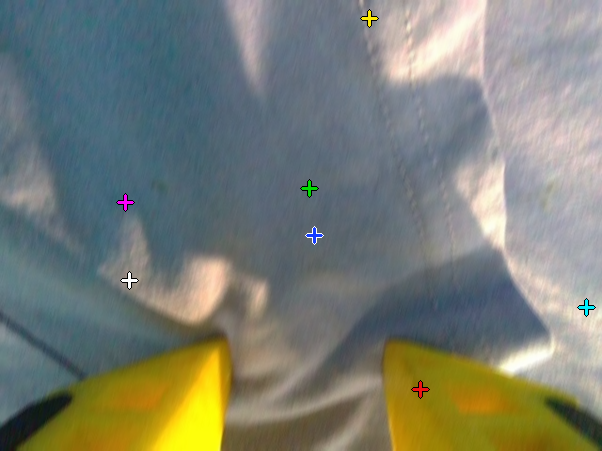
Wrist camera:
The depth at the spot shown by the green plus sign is 7.8 centimetres.
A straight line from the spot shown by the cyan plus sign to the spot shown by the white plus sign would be 11.7 centimetres long.
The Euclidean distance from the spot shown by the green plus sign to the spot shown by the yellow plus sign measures 3.4 centimetres.
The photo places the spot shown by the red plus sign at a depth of 6.6 centimetres.
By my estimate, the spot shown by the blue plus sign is 8.1 centimetres from the camera.
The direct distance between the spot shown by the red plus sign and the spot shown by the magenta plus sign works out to 6.9 centimetres.
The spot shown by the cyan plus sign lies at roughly 9.9 centimetres from the camera.
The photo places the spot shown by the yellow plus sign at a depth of 6.7 centimetres.
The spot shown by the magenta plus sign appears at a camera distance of 7.7 centimetres.
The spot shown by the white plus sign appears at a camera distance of 7.9 centimetres.
